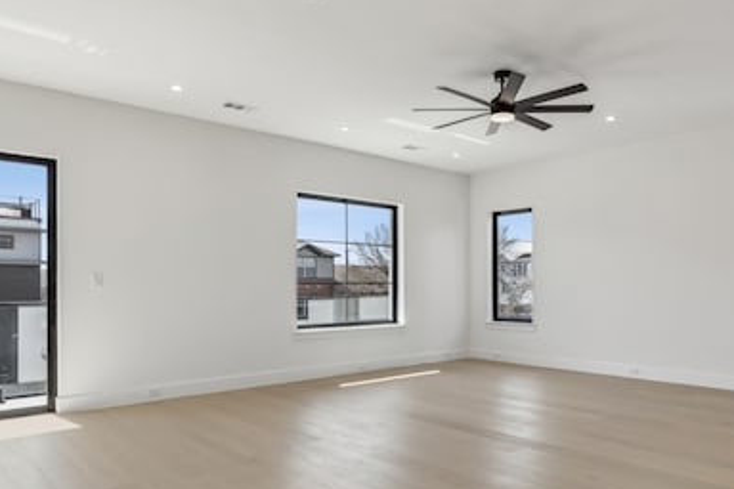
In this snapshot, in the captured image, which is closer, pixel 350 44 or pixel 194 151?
pixel 350 44

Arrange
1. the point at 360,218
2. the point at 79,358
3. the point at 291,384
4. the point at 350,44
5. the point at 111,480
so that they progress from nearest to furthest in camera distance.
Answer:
the point at 111,480 → the point at 350,44 → the point at 79,358 → the point at 291,384 → the point at 360,218

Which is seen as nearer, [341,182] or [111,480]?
[111,480]

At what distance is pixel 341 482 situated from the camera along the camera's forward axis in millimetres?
3426

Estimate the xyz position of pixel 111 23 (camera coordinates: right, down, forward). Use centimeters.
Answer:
(-170, -148, 421)

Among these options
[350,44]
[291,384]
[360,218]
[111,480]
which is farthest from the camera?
[360,218]

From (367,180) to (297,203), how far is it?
1.15 meters

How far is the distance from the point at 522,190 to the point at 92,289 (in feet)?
18.3

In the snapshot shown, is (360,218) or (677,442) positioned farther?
(360,218)

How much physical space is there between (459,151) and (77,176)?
4.35 meters

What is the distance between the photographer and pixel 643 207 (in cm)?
679

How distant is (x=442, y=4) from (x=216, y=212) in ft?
12.2

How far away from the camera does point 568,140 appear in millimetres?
6938

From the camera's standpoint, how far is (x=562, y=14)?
3763 mm

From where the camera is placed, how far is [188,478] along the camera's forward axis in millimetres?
3605

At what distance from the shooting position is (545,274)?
7.85 metres

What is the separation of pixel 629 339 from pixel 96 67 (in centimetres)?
629

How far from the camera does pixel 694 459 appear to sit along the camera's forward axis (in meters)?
3.61

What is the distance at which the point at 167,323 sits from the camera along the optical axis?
6156 mm

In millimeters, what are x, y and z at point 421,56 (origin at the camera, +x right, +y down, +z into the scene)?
(438, -1442, 4535)

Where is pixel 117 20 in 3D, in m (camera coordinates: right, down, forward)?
(-1.64, -1.49, 4.16)

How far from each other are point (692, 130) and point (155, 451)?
247 inches

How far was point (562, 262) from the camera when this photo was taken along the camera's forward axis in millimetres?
7648
